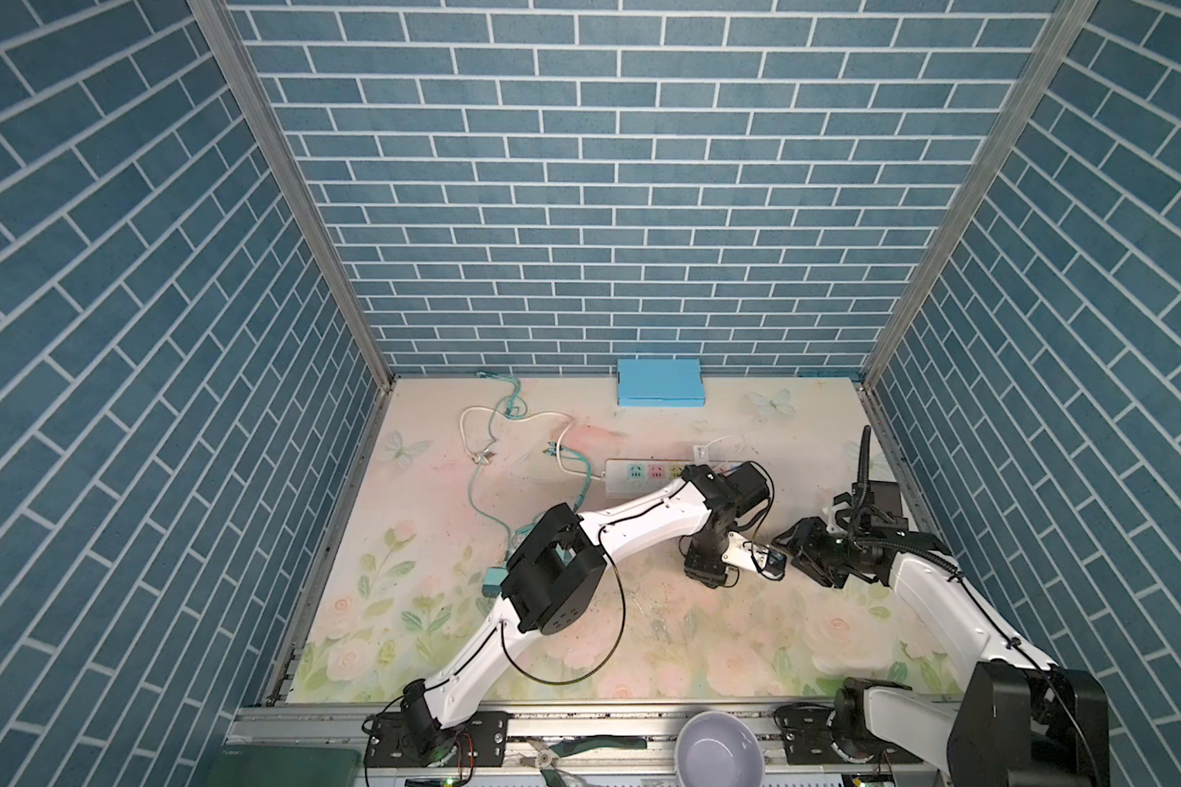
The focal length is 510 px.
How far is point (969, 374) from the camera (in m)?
0.94
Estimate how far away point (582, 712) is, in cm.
78.7
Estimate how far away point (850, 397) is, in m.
1.23
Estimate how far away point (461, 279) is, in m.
1.07
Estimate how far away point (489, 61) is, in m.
0.77
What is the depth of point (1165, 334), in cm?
60.8
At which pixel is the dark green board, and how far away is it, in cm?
(268, 776), 69.5 cm
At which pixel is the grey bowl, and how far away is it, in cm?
(719, 758), 73.1 cm
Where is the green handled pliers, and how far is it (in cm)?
(544, 757), 72.5 cm
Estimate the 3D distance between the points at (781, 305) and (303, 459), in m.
1.02
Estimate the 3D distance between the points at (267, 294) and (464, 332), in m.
0.40
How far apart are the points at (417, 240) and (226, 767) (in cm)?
90.4
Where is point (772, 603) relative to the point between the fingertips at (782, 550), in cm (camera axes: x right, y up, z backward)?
-1.3, -9.7, -1.4
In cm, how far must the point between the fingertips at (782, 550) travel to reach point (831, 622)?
14.8
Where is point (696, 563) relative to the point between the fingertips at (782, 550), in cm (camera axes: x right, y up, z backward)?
-15.9, -0.4, 6.8
